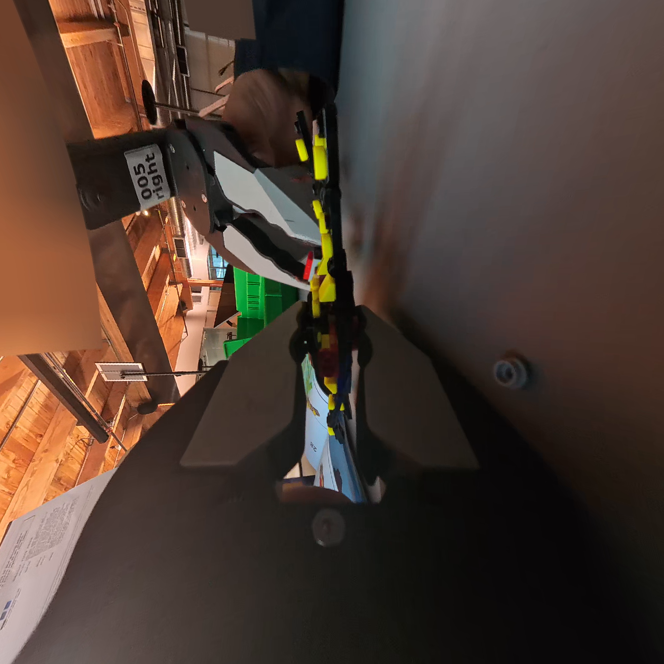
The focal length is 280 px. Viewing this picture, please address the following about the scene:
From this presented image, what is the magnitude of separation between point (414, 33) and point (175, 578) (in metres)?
0.194

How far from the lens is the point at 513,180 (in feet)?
0.245

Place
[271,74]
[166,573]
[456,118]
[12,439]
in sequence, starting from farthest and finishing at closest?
1. [12,439]
2. [271,74]
3. [456,118]
4. [166,573]

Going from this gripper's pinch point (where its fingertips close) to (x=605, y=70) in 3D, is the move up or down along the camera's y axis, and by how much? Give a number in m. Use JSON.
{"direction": "up", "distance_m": 0.037}

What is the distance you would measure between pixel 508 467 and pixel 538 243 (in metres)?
0.053

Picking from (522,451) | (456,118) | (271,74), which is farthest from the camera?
(271,74)

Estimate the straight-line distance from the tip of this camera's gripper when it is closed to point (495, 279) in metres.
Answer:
0.086

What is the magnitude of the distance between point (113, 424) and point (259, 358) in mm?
6389

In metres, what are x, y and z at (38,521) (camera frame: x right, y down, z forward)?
(-0.438, 0.283, 0.416)

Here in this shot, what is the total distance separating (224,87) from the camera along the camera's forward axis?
4.104 metres

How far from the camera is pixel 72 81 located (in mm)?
2647

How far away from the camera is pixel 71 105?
2.745 metres

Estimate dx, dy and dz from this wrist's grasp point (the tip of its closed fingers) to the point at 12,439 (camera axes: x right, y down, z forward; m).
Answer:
(-3.749, 1.274, 3.115)

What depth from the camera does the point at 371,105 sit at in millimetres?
163

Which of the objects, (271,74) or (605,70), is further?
(271,74)

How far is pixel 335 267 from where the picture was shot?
0.115 m

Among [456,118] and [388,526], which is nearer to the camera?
[388,526]

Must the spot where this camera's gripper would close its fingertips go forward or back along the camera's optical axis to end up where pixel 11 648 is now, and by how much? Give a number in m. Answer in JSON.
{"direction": "forward", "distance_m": 0.149}

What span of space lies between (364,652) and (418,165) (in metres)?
0.142

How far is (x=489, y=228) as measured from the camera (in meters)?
0.082

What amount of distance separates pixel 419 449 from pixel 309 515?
3.0cm

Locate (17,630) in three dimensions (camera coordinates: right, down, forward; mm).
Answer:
(-354, 336, 314)

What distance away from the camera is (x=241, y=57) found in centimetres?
22.5

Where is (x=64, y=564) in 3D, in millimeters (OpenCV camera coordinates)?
(-323, 281, 336)

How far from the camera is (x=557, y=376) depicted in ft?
0.207

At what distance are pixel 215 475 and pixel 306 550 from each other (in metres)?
0.027

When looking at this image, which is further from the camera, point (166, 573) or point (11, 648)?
point (11, 648)
